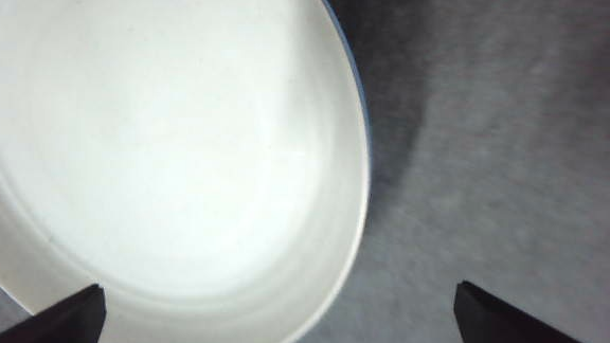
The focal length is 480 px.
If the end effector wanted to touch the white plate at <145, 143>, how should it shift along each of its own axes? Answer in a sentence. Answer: To land the fingertips on the white plate at <145, 143>, translate the gripper 6.1 cm left, 1.1 cm up and 10.3 cm forward.
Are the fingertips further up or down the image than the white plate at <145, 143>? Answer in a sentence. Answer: In the image, the fingertips appear further down.
